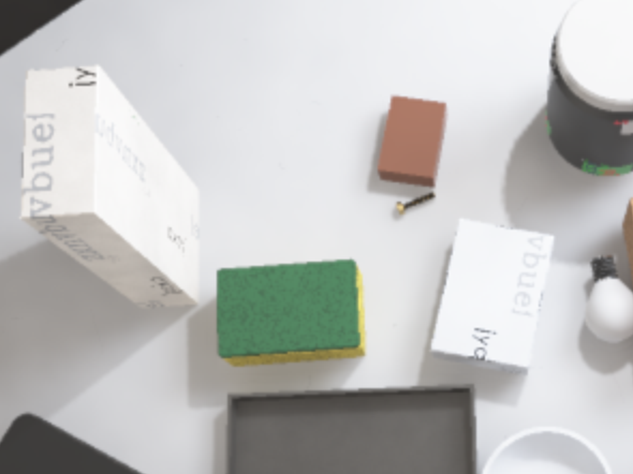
So how far away from us is the spot at pixel <595, 140> in this picture, in millimetres? Just the number.

695

In this picture, how far from the camera is the jar at <614, 80>, in millimetres? Just the number.

647

Estimate how far from the lens the tray at <350, 472> is. [millimetres] Just the number.

719

Tell me the distance between the camera and the spot at pixel <616, 39>. [millimetres] Just the number.

655

What's the depth of the spot at pixel <576, 153> in this frame, in millimetres? Just the number.

731

Depth of the spot at pixel <303, 342> from the viewer, in millimetres? Just the number.

717

